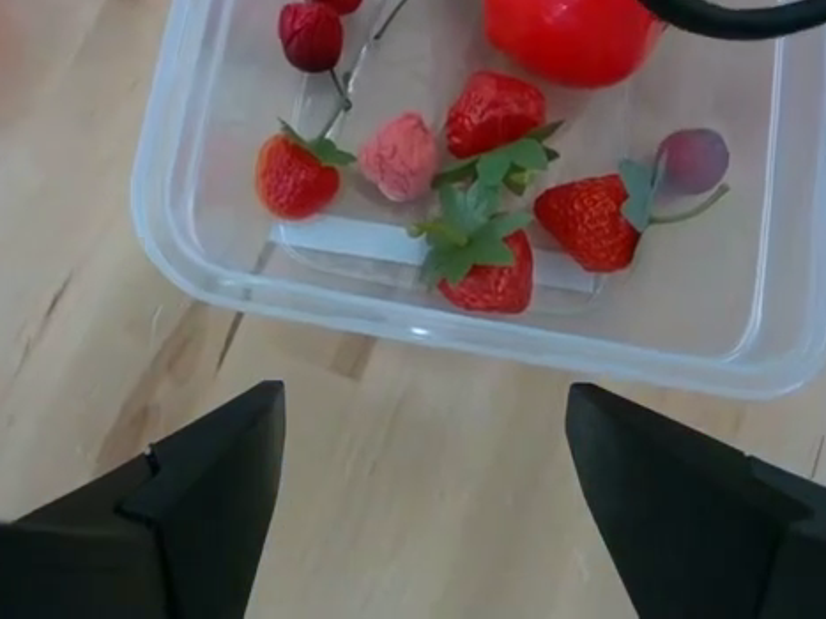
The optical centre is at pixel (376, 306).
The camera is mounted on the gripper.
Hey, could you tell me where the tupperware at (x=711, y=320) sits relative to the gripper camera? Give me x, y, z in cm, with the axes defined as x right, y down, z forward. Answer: (12.3, 0.5, 20.8)
